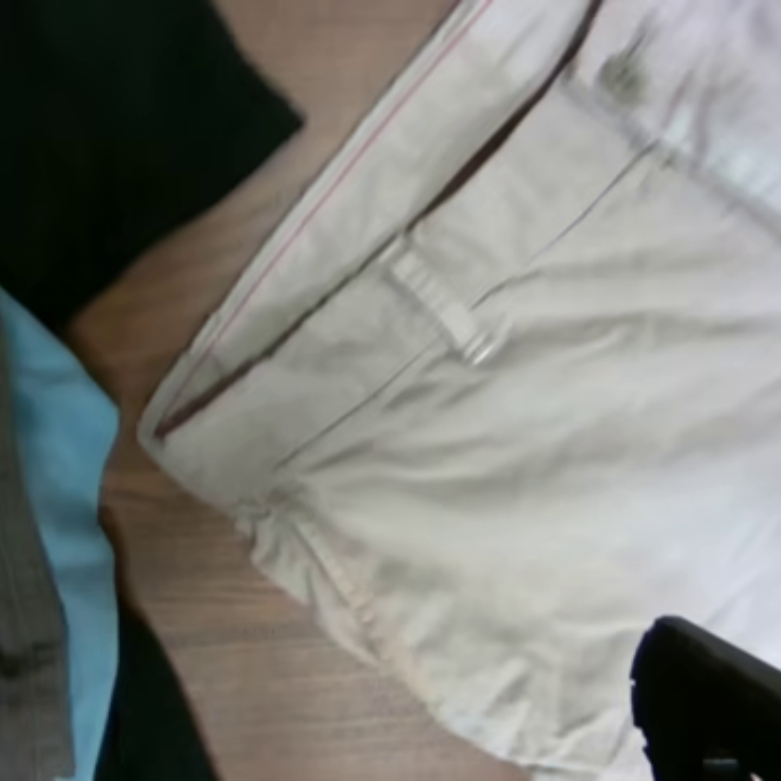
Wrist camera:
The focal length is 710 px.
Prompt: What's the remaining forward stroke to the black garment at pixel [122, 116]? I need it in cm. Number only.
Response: 20.1

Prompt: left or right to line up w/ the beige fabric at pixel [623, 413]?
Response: right

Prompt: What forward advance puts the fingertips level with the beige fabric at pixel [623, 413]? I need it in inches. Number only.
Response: 7.6

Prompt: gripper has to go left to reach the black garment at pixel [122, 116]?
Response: yep

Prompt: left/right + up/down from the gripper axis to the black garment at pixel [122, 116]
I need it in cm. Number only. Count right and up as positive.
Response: (-6.6, 5.0)

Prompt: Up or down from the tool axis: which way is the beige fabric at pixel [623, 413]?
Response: down

